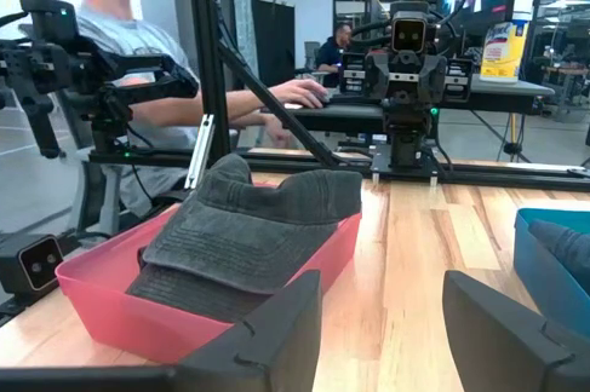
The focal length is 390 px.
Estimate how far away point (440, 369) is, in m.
0.313
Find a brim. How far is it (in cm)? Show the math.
Pixel: (246, 252)
Edge pixels: (157, 235), (307, 260)
Span in pixels = sqrt((307 - 157)**2 + (260 - 235)**2) = 152 px
Actual span ~ 12.3 cm
Distance from the camera = focal length * actual span / span in pixels = 390 * 12.3 / 152 = 31.6 cm
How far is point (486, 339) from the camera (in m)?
0.080
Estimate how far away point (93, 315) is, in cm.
30.9
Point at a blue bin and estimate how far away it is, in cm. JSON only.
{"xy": [563, 301], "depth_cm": 32.8}
